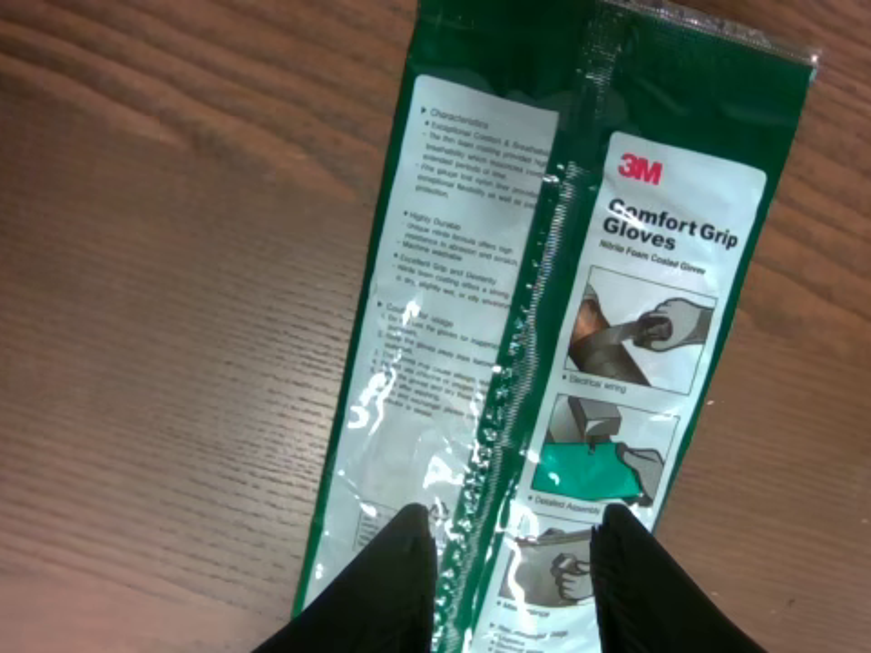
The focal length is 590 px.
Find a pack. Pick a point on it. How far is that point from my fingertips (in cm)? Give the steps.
Where the fingertips would meet: at (506, 535), depth ≈ 9.5 cm
Pack: at (594, 127), depth ≈ 20.3 cm
Ahead = object depth - fingertip depth = 20.3 - 9.5 = 10.8 cm
Right of the fingertips ≈ 2.9 cm
Down from the fingertips ≈ -10.2 cm
Distance = √(ahead² + right² + down²) = √(10.8² + 2.9² + (-10.2)²) = 15.1 cm
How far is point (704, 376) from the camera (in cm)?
22.5
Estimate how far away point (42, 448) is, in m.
0.225
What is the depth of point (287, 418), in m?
0.230
